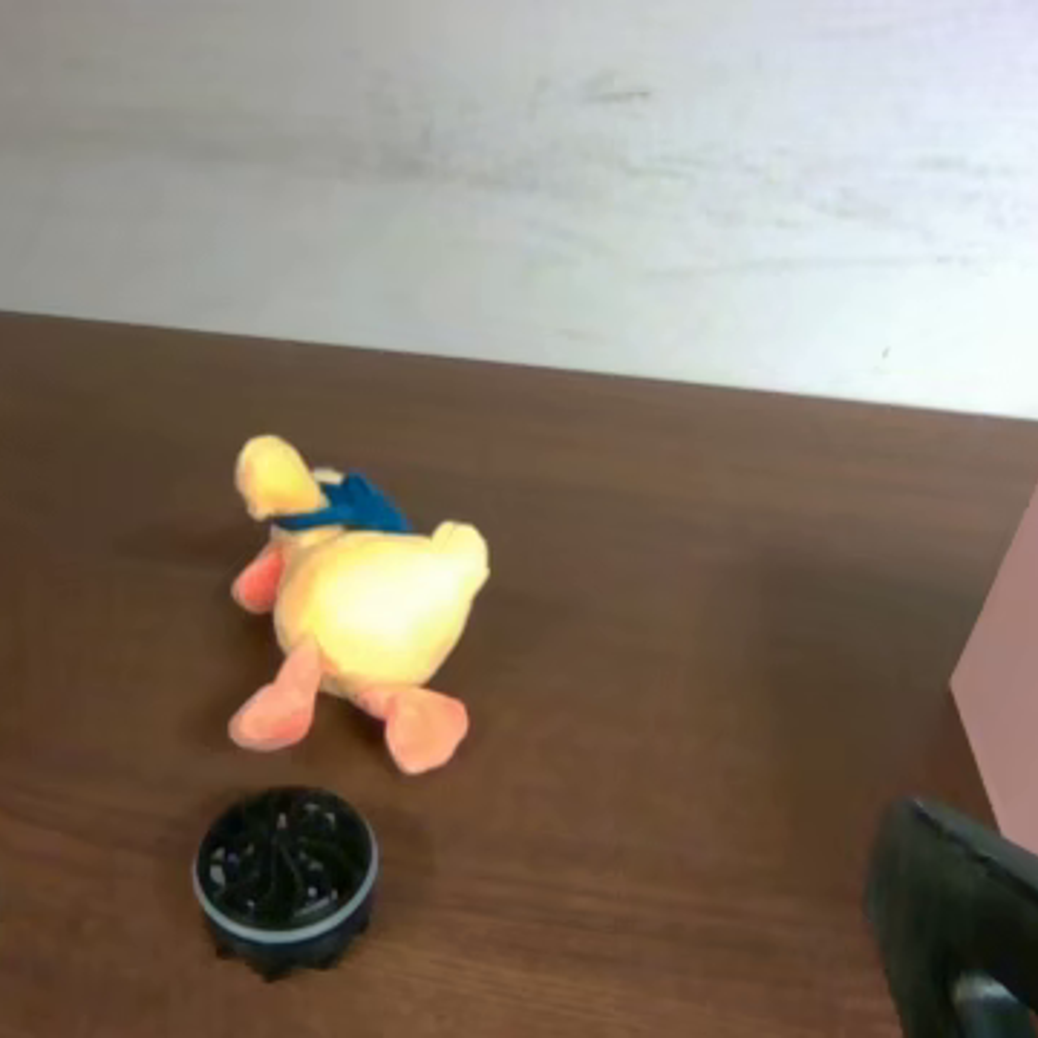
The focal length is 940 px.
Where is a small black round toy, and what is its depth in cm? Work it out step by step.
Pixel: (286, 866)
Endpoints: (270, 790), (307, 968)
Span in pixels = sqrt((307 - 270)**2 + (968 - 790)**2) = 182 px
Actual span ~ 5.0 cm
Depth = focal length * actual span / span in pixels = 940 * 5.0 / 182 = 25.8 cm
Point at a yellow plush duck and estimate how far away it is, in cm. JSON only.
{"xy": [361, 586], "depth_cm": 32.3}
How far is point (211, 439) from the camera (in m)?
0.521
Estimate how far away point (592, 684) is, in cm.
36.4
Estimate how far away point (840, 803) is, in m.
0.317
